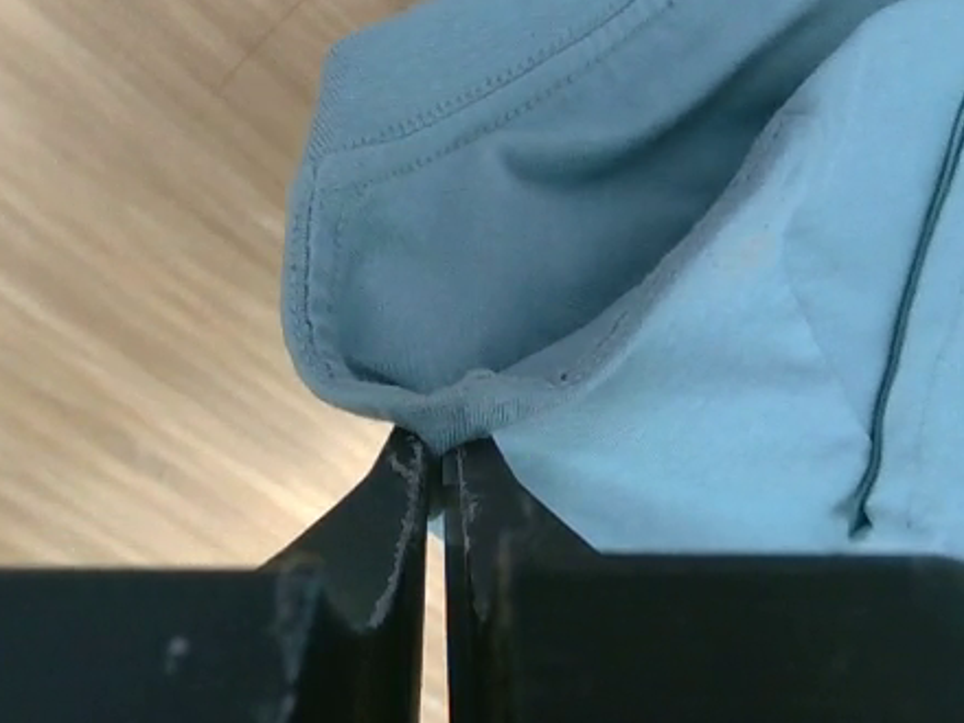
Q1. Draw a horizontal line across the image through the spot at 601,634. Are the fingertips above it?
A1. yep

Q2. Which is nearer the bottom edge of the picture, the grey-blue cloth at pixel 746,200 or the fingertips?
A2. the fingertips

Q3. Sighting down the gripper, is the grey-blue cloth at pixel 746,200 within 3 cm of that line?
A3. nope

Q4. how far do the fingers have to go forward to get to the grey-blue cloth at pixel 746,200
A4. about 0.067 m

